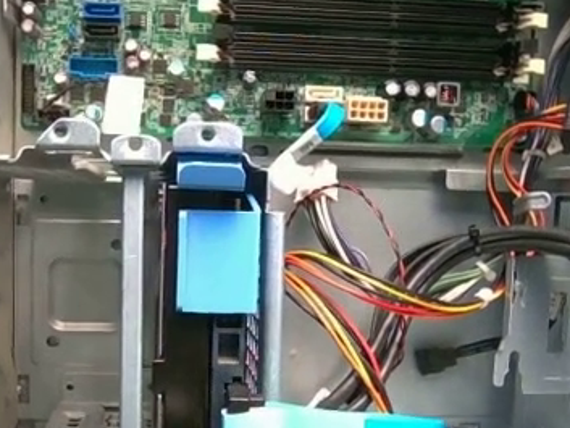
Distance from the disk at <220, 257> to the spot at pixel <139, 194>? Tell me briefly.

About 26 mm.

Quick one: the spot at pixel <297, 42> or the disk at <220, 257>, which is farther out from the camera? Tell me briefly.

The spot at pixel <297, 42> lies farther out.

What's the range from the camera to the spot at pixel <335, 310>? Tell me briefly.

Approximately 279 mm.

What is the depth value of the spot at pixel <412, 65>? Tell me briefly.

It's about 316 mm away.

If you stretched a string from the spot at pixel <272, 310> straight to the spot at pixel <412, 65>, how long would it be? Tell me briefly.

Straight line: 182 mm.

Need depth of the spot at pixel <272, 310> from the camera. Tell me briefly.

Roughly 174 mm.

